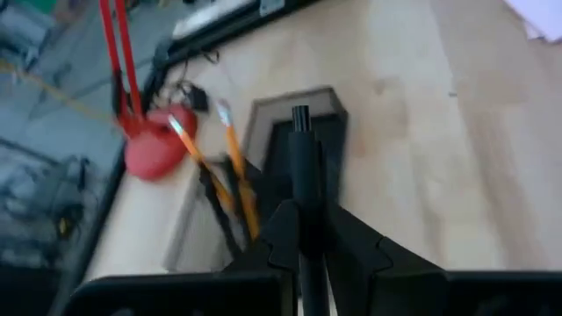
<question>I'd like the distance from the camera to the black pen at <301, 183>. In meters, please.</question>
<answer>Roughly 0.098 meters from the viewpoint.</answer>
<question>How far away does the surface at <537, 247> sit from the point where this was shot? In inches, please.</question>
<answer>That's 7.8 inches.</answer>
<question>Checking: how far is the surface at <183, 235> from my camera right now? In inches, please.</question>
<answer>I'd estimate 14.9 inches.</answer>
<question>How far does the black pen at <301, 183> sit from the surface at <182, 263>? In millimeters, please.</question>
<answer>317 millimeters or so.</answer>
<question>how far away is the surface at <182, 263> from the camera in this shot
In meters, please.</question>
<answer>Its depth is about 0.359 meters.</answer>
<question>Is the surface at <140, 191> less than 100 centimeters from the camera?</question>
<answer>yes</answer>
